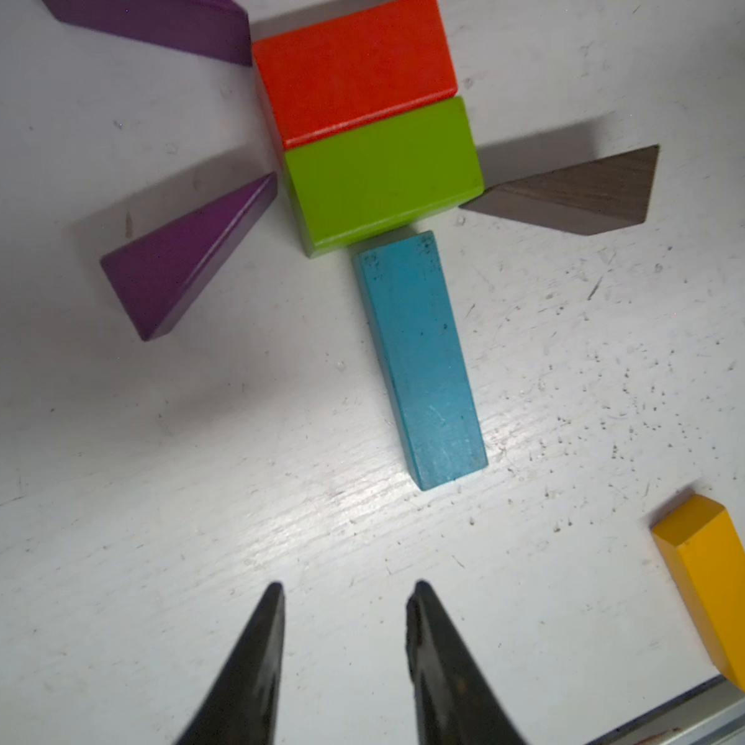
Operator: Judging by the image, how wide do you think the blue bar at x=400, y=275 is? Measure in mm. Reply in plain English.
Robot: From the image, the width of the blue bar at x=400, y=275 is estimated at 31 millimeters.
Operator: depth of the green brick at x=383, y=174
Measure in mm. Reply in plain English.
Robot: The camera's distance to the green brick at x=383, y=174 comes out to 134 millimeters.
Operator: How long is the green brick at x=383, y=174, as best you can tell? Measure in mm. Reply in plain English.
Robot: The actual length of the green brick at x=383, y=174 is close to 61 millimeters.
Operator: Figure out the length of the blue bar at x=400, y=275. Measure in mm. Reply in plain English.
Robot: The longest side of the blue bar at x=400, y=275 is approximately 89 millimeters.
